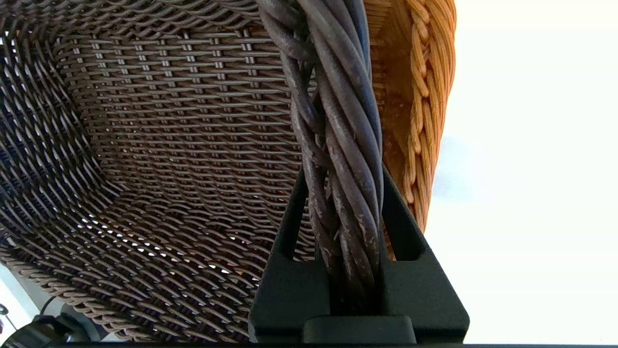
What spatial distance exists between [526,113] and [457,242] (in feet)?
0.40

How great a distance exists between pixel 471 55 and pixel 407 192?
150 millimetres

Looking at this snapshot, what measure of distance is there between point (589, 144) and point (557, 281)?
0.388 feet

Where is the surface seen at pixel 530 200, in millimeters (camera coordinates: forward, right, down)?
(244, 175, 19)

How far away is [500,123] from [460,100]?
0.03 m

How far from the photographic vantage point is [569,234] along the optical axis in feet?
0.80

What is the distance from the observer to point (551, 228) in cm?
24.6

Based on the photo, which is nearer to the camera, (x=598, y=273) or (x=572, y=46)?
(x=572, y=46)

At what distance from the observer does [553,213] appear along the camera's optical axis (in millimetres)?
242

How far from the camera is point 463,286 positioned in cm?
29.5

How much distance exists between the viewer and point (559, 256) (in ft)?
0.82

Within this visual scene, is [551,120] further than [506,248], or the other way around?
[506,248]

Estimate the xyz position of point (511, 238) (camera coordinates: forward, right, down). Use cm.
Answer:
(26.1, 17.0, 5.3)

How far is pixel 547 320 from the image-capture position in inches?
10.81

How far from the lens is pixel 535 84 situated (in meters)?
0.22

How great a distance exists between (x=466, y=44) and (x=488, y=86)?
3.5 cm

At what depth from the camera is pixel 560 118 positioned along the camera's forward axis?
0.715 feet

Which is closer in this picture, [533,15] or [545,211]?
[533,15]

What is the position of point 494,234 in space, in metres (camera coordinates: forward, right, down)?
(0.266, 0.159, 0.050)

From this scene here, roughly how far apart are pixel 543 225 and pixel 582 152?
0.06m

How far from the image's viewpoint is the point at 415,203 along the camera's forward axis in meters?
0.14
